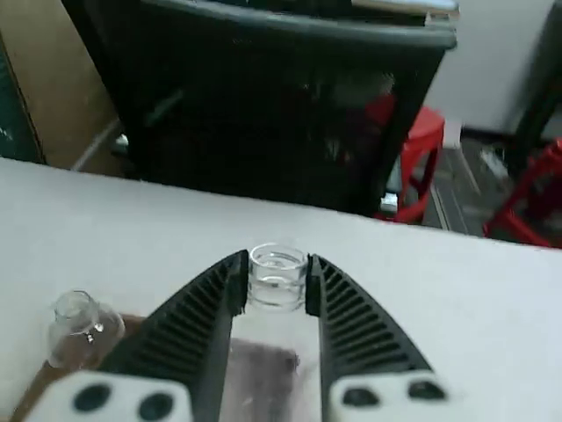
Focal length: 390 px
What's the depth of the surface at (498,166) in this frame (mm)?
2044mm
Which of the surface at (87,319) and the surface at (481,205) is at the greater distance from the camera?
the surface at (481,205)
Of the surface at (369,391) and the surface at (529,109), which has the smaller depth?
the surface at (369,391)
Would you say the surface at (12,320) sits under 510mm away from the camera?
yes
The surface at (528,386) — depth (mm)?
325mm
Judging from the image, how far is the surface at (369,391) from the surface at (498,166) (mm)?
2254mm
